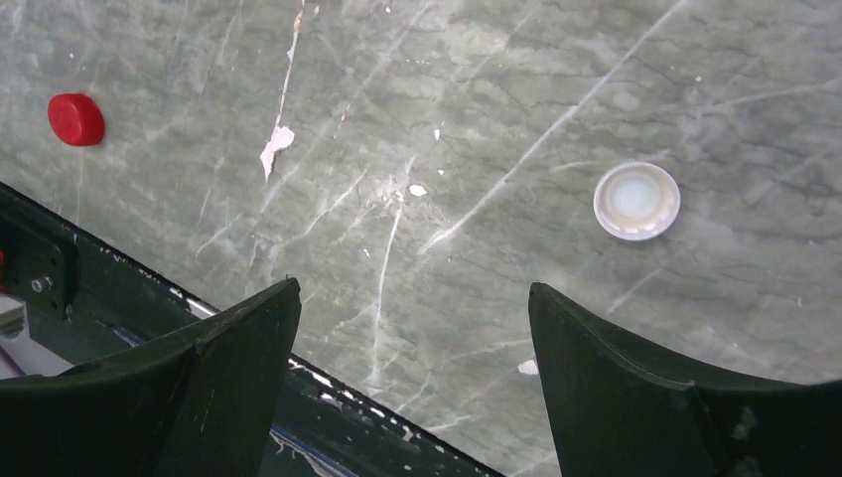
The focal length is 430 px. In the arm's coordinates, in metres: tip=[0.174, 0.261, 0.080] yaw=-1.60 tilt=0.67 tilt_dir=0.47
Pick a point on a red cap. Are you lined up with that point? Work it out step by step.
Red cap: at (74, 114)
Going straight down, the gripper lands at: (468, 237)
Offset right in the image ≈ -0.242 m
Offset up in the image ≈ 0.058 m
Image right, in the arm's axes = (cos(yaw), sin(yaw)) = (cos(-1.60), sin(-1.60)) = (-0.029, -1.000)
Image up, in the arm's axes = (-sin(yaw), cos(yaw)) = (1.000, -0.029)
Move = offset right × image right + offset up × image up = -0.242 × (-0.029, -1.000) + 0.058 × (1.000, -0.029) = (0.065, 0.240) m
Target = tip + move = (0.174, 0.261) + (0.065, 0.240) = (0.239, 0.501) m
Length of the move = √(0.065² + 0.240²) = 0.249 m
Lined up (within 0.02 m)? 0.249 ≥ 0.02, so no
